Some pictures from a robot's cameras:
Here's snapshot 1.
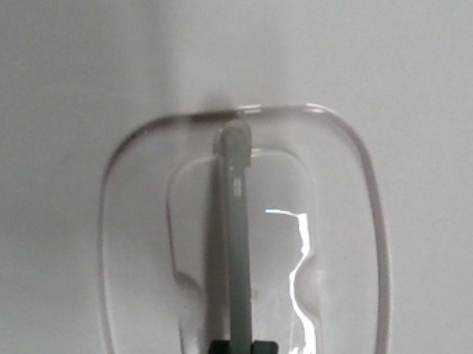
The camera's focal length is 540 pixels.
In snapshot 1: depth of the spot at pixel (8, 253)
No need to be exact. 0.17m
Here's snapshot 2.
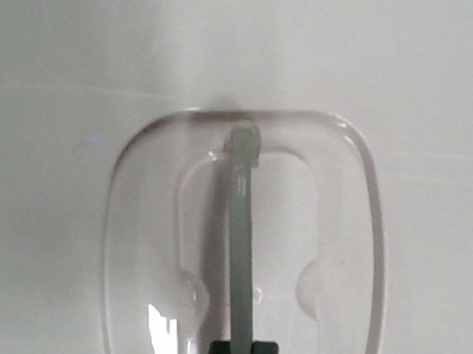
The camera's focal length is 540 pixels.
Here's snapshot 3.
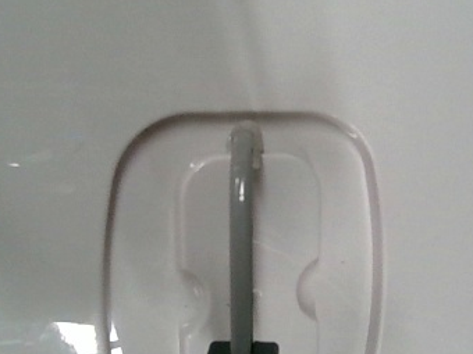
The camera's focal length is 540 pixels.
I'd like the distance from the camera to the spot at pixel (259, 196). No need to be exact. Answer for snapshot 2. 0.19m
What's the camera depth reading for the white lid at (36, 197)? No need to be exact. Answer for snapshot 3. 0.18m
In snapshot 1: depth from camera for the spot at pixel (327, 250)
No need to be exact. 0.18m
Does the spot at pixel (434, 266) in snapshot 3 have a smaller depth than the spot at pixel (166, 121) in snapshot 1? no
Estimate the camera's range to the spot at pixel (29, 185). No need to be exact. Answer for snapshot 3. 0.18m
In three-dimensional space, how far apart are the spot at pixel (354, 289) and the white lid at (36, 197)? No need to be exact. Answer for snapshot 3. 0.12m
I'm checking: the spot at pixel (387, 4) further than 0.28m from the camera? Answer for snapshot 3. no
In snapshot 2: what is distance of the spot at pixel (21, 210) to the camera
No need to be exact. 0.18m
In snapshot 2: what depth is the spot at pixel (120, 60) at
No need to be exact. 0.18m
